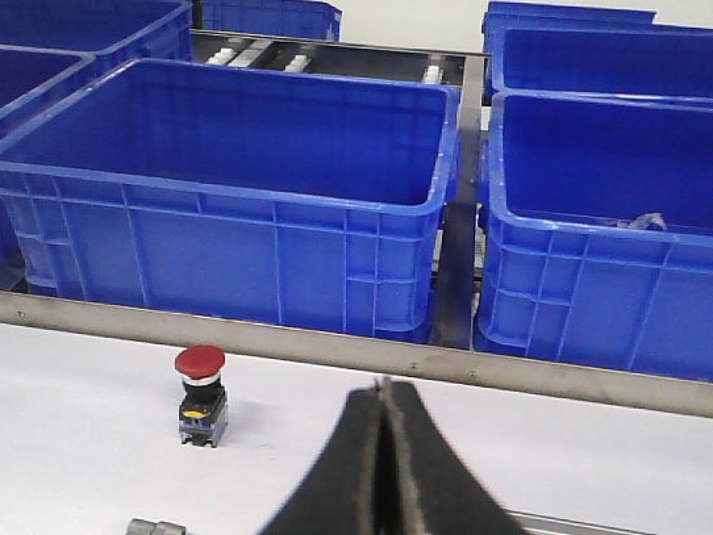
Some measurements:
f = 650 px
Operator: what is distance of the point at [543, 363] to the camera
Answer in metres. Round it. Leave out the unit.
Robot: 0.59
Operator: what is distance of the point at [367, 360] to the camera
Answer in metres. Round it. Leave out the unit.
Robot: 0.63
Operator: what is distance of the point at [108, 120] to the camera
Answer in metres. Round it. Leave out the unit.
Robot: 0.78
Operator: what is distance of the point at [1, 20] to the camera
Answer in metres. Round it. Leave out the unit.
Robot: 1.17
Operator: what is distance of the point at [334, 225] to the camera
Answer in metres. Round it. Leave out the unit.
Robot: 0.56
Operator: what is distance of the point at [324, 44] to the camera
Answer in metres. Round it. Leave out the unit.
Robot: 1.46
